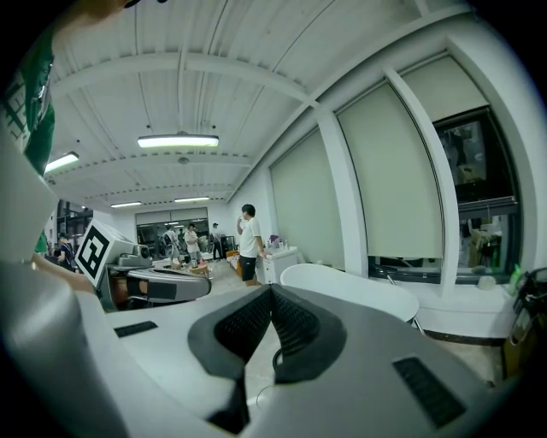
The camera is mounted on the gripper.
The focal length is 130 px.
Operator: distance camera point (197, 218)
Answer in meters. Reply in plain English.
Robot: Along the camera's viewing axis, point (197, 218) is 4.524 meters out.
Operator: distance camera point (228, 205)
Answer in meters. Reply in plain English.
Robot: Along the camera's viewing axis, point (228, 205) is 5.033 meters out.
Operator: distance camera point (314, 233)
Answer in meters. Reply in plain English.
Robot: Along the camera's viewing axis, point (314, 233) is 1.905 meters out.
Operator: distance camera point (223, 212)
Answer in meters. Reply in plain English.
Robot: Along the camera's viewing axis, point (223, 212) is 4.913 meters out.
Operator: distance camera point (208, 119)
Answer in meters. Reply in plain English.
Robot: Along the camera's viewing axis, point (208, 119) is 1.506 meters out.
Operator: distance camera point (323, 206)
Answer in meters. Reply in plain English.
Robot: Along the camera's viewing axis, point (323, 206) is 1.723 meters out.
